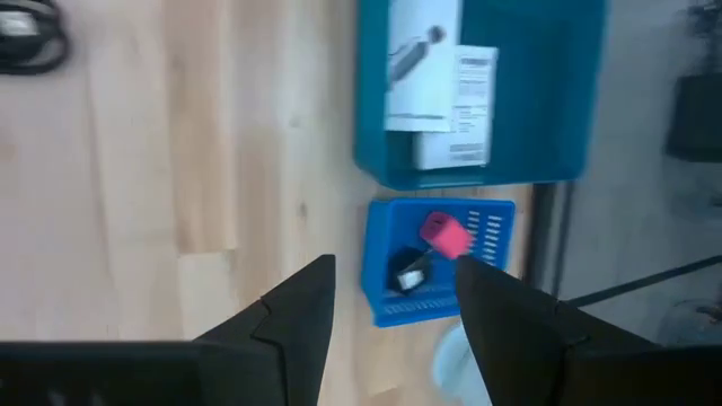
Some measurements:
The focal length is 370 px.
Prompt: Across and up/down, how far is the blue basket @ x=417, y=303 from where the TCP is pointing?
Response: 1.7 inches right; 6.3 inches down

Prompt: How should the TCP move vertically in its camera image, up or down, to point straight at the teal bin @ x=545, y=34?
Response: up

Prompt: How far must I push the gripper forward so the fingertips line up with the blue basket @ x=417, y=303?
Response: roughly 8.1 inches

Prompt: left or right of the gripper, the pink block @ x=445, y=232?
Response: right

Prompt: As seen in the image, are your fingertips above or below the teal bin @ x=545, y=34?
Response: below

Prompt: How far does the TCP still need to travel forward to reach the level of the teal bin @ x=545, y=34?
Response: roughly 14.1 inches

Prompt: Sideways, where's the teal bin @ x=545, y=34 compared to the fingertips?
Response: 7.7 inches right

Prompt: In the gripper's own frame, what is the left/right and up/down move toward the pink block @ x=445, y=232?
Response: 2.7 inches right; 3.8 inches down

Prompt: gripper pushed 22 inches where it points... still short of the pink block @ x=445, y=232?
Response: no

